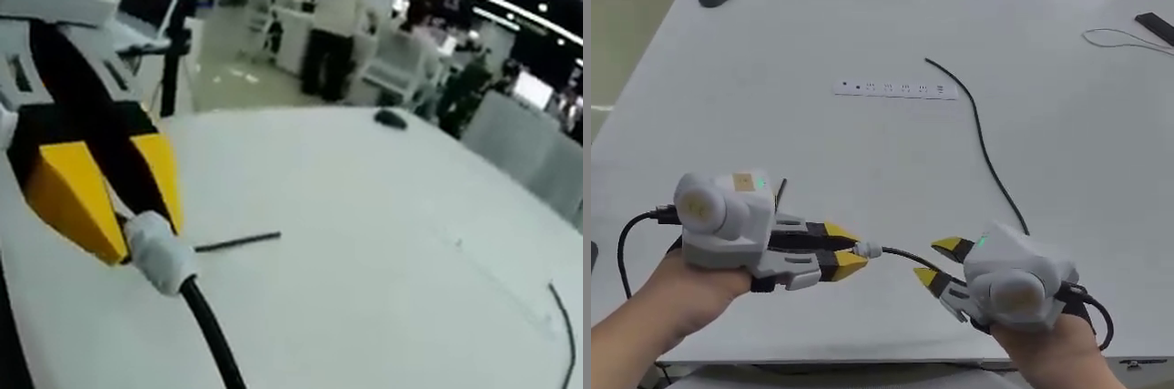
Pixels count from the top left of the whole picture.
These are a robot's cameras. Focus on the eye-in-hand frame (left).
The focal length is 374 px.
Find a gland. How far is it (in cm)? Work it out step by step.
Pixel: (152, 250)
Endpoints: (140, 270), (175, 235)
Apparent span = √((175 - 140)² + (270 - 235)²) = 49 px
Real span ≈ 1.7 cm
Depth = focal length · real span / apparent span = 374 · 1.7 / 49 = 13.0 cm
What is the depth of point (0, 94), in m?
0.11
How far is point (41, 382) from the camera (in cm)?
24.8
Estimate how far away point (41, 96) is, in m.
0.12
